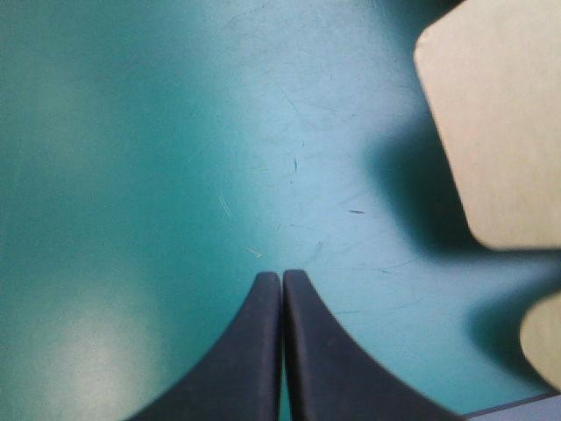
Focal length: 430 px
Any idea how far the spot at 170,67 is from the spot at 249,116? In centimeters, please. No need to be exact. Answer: approximately 7 centimetres
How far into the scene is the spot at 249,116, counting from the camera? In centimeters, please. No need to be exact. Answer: approximately 30 centimetres
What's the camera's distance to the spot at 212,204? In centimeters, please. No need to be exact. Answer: approximately 29 centimetres
